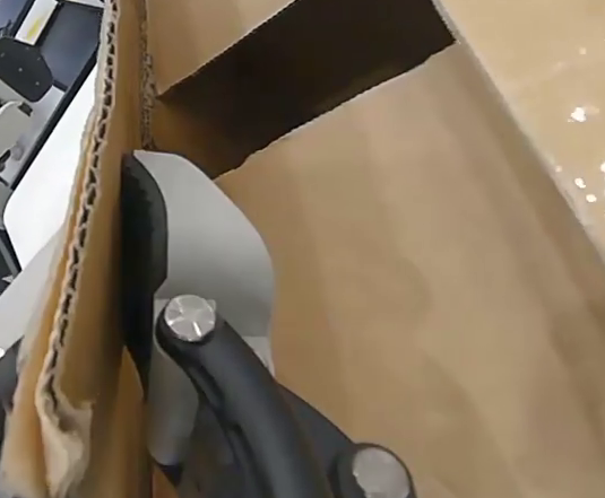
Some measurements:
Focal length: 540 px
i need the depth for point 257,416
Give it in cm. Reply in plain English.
Point 257,416 has a depth from the camera of 8.1 cm.
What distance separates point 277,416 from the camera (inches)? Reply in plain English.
Point 277,416 is at a depth of 3.2 in.
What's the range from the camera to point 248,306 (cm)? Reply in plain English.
From where the picture was taken, point 248,306 is about 10.5 cm away.
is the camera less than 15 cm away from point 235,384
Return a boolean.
True
